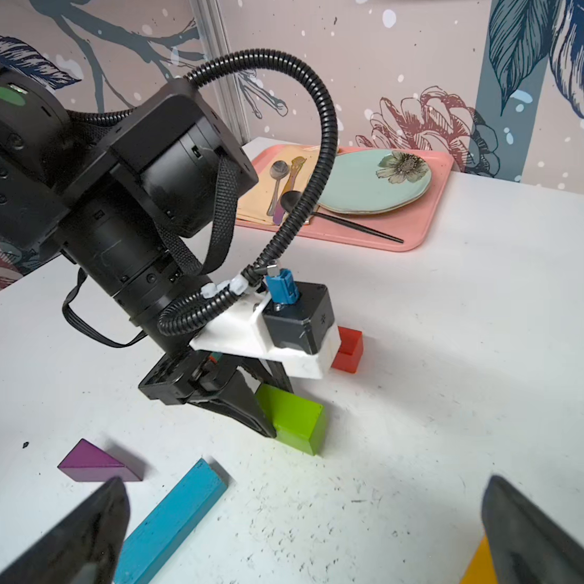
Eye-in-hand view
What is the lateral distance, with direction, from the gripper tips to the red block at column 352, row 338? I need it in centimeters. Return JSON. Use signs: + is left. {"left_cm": -4.3}
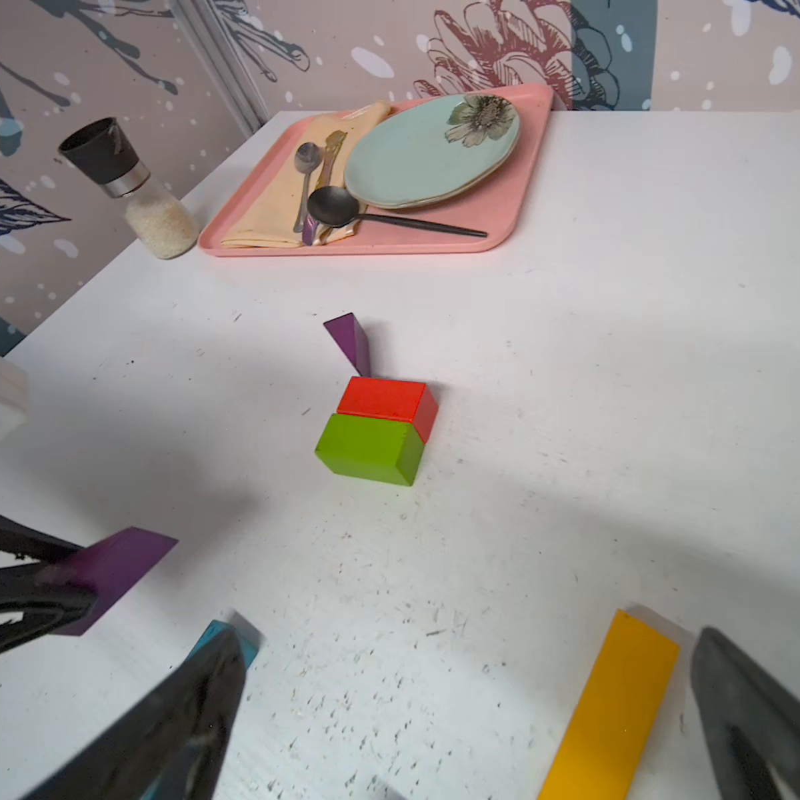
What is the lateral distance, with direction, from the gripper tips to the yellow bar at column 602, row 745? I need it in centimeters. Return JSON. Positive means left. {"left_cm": -5.5}
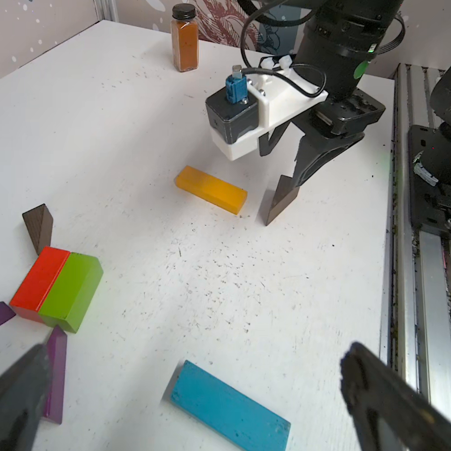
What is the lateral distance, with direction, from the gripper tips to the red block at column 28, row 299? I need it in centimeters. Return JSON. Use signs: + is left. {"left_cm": 15.2}
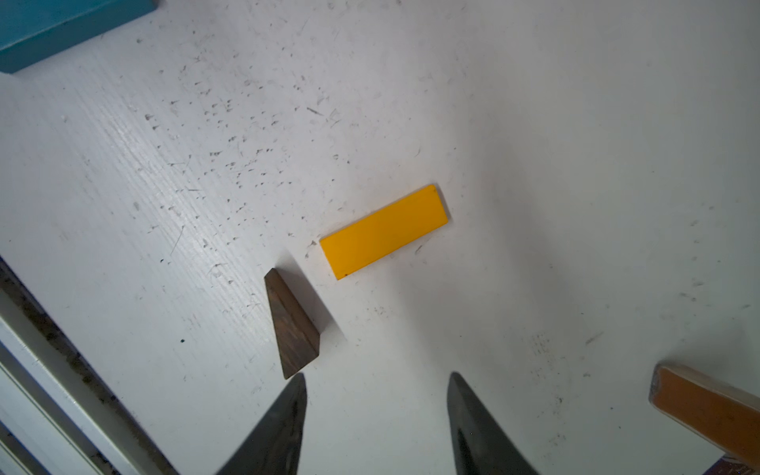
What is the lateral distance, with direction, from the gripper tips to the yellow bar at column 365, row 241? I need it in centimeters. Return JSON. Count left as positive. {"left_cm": 1.0}
